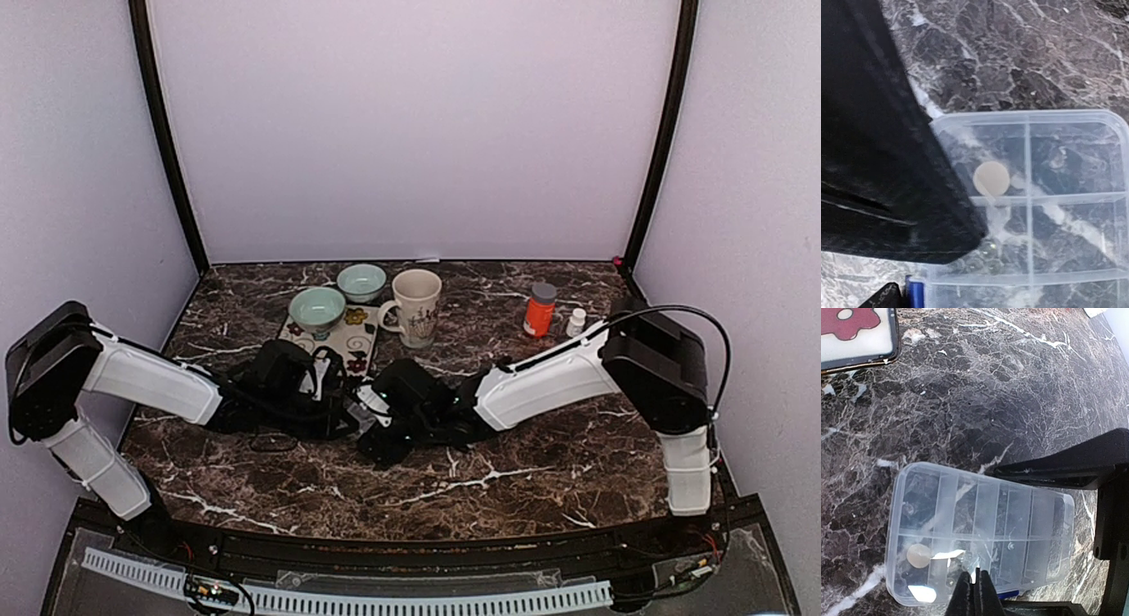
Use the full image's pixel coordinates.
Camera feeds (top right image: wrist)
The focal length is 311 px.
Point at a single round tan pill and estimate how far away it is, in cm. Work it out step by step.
Pixel: (991, 178)
Edge pixels: (991, 160), (991, 197)
Apparent span = 197 - 160 = 37 px
Real span ~ 1.3 cm
Depth = focal length * real span / apparent span = 311 * 1.3 / 37 = 10.9 cm
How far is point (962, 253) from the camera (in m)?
0.073
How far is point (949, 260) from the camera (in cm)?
7.4
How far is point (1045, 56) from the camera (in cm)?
12.3
